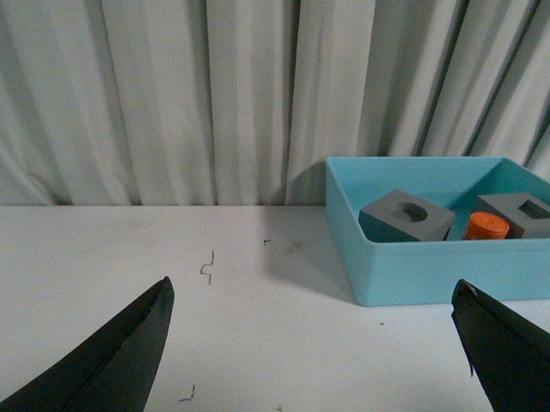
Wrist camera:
Give me the difference in range between the point at [539, 199] and the blue box at [430, 266], the first being farther. (Unit: millimetres) Answer in JSON.

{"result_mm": 103}

Give me the difference in range between the point at [147, 232] and the point at [349, 288], the first being farther. (Unit: millimetres) Answer in JSON.

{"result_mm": 98}

Give me the difference in range between the point at [112, 141] and the point at [185, 384], the first being farther. (Unit: millimetres) Answer in JSON.

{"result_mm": 210}

Give me the difference in range between the point at [58, 218] and the point at [423, 391], the first being farther. (Unit: millimetres) Answer in JSON.

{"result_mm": 246}

